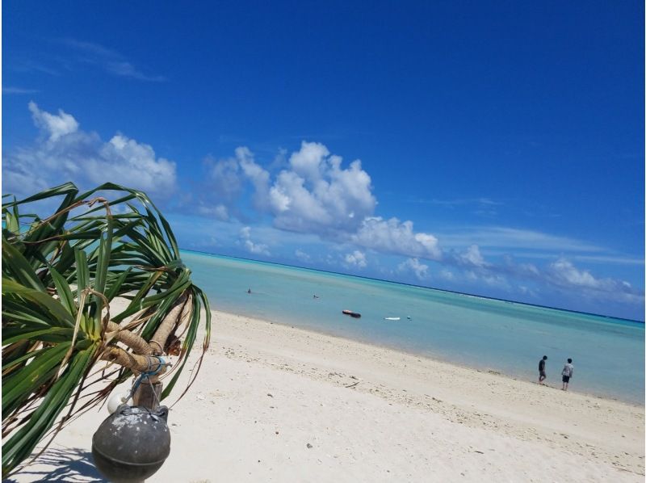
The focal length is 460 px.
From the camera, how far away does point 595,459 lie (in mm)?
8000

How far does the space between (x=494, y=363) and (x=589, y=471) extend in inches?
541

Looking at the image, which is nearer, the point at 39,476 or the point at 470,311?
the point at 39,476

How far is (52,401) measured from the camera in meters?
1.93

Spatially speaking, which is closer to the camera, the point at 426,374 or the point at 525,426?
the point at 525,426

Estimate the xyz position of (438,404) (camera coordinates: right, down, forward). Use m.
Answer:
(2.55, 3.61, 10.13)

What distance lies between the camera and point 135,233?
3018 mm

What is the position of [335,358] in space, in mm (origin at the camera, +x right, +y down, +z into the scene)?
(392, 3651, 14289)

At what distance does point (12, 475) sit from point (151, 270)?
215 cm

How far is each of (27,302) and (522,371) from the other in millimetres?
20619

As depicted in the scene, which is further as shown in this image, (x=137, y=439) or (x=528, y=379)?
(x=528, y=379)

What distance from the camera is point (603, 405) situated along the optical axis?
14922 millimetres

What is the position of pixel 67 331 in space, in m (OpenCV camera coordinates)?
(-1.17, 0.41, 2.09)

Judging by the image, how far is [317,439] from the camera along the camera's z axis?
5930mm

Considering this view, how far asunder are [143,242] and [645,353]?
46.6 m

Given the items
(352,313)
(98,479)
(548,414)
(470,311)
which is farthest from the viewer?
(470,311)

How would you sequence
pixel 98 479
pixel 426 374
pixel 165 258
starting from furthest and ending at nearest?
1. pixel 426 374
2. pixel 98 479
3. pixel 165 258

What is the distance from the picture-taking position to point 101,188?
2.66m

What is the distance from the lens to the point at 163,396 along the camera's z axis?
294cm

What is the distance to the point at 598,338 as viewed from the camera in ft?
164

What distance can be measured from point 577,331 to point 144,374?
6311cm

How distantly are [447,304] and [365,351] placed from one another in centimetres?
6277

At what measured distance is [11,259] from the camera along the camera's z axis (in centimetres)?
198
